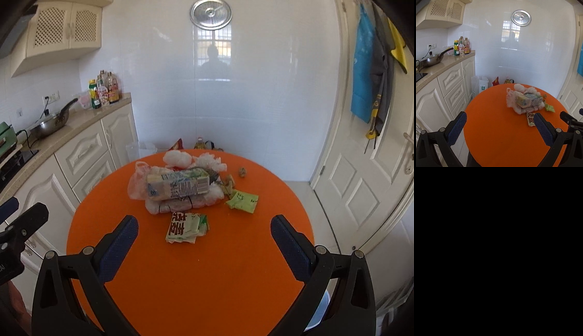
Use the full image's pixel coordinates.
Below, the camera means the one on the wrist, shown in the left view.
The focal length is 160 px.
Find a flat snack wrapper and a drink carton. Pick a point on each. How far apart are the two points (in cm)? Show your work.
Flat snack wrapper: at (187, 227), depth ~ 29.8 cm
Drink carton: at (177, 187), depth ~ 31.2 cm
Gap in the image plane ~ 8.1 cm
Depth gap = 31.2 - 29.8 = 1.4 cm
Distance = sqrt(gap in the image plane**2 + depth gap**2) = sqrt(8.1**2 + 1.4**2) = 8.2 cm
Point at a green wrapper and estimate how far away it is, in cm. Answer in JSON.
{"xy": [242, 201], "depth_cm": 33.5}
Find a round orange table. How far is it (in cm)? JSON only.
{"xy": [181, 271], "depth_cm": 23.2}
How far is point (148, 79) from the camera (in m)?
1.043
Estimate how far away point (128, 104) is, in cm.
115.4
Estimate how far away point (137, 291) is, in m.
0.195
